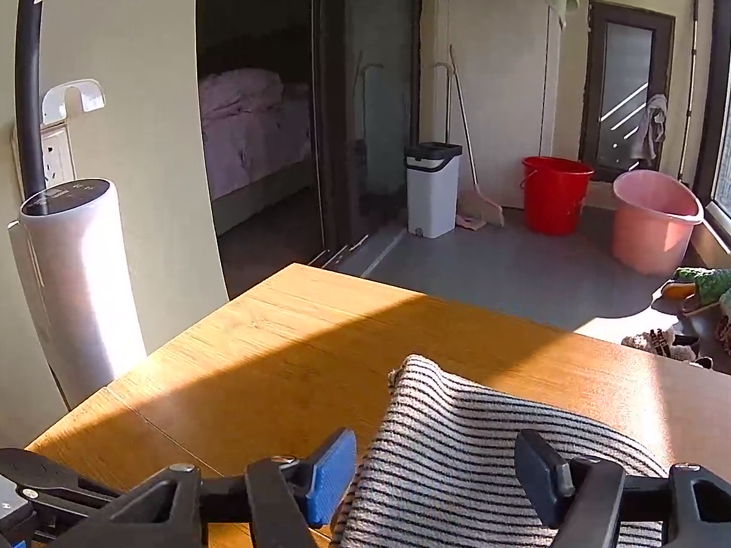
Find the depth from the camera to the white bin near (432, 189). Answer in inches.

72.5 in

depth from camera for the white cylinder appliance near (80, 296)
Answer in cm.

32.3 cm

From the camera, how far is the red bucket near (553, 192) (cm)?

193.4 cm

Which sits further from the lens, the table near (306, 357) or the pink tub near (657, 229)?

the pink tub

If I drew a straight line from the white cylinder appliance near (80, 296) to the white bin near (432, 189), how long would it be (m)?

1.651 m

